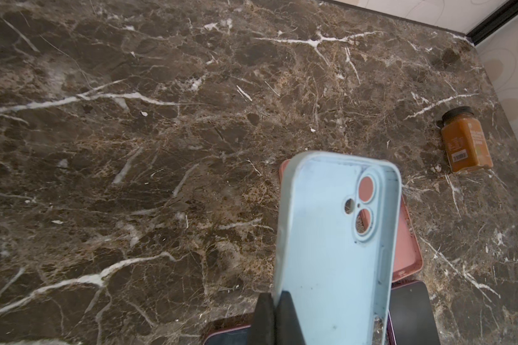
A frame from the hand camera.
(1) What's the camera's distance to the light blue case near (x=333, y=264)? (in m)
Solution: 0.110 meters
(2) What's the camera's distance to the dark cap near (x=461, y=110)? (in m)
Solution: 0.366 meters
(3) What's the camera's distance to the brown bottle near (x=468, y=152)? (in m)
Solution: 0.350 meters
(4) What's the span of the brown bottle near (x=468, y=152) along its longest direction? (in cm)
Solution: 10.6 centimeters
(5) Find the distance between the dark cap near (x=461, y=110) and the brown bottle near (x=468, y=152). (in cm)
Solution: 7.2 centimeters
